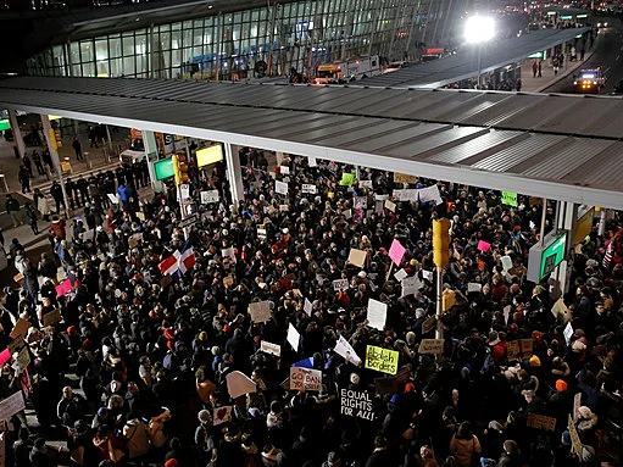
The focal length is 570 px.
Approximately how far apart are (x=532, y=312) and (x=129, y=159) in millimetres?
21232

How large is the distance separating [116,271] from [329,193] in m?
7.23

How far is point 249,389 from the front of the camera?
8.24 meters

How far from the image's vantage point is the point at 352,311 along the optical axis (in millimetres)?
10201

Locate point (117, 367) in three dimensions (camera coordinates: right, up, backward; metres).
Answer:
(-3.19, -2.21, -9.32)

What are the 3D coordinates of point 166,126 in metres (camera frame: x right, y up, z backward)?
(-4.22, 3.12, -16.47)

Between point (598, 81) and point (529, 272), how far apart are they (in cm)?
2743

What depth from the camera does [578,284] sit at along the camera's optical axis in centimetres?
1072

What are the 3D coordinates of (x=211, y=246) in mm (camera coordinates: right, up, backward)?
(-2426, -325, -13767)

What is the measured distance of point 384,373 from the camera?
333 inches

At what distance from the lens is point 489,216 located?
1451cm

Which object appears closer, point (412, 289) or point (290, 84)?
point (412, 289)

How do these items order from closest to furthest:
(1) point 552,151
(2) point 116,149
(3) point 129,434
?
(3) point 129,434
(1) point 552,151
(2) point 116,149

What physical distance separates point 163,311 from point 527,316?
6565mm

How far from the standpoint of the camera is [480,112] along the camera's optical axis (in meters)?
14.4

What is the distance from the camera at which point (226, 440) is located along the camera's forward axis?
287 inches

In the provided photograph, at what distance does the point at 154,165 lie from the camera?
17.8m

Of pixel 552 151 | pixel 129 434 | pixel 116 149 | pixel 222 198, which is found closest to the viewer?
pixel 129 434

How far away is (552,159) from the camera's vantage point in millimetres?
9905

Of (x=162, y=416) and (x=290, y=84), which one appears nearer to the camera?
(x=162, y=416)

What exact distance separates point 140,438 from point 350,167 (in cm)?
1558

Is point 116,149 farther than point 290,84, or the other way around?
point 116,149

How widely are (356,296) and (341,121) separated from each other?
5808mm
